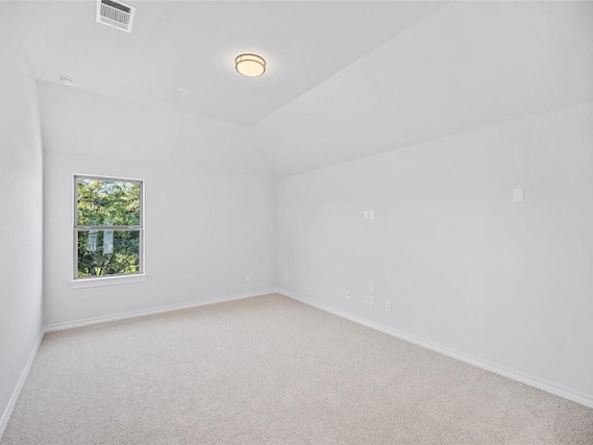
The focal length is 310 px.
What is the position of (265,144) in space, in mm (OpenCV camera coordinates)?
(-504, -1259, 5073)

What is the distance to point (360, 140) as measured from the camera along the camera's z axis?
400 cm

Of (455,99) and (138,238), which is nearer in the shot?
(455,99)

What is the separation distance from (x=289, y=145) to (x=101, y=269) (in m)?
3.30

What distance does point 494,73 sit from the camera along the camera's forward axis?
2.53 meters

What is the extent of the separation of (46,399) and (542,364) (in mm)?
4029

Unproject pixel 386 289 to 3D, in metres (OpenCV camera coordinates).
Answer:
(1.14, 0.85, 4.01)

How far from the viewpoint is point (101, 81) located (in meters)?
3.19

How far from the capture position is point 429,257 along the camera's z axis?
353cm

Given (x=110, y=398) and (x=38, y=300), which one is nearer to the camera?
(x=110, y=398)

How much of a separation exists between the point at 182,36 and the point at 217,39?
0.84 feet

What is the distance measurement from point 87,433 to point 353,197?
3709 mm

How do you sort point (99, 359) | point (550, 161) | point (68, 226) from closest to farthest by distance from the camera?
point (550, 161), point (99, 359), point (68, 226)

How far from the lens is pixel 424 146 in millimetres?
3571

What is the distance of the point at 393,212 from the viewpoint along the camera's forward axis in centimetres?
393

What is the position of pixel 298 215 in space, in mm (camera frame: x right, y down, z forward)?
(36, -128, 5551)

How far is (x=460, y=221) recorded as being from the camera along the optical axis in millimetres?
3247

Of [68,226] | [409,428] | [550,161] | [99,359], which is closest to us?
[409,428]

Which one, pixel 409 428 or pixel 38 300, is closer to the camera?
pixel 409 428

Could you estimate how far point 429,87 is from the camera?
113 inches

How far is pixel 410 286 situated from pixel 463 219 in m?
1.00

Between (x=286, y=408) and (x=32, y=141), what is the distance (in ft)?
11.1

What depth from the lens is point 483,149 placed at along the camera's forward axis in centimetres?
305
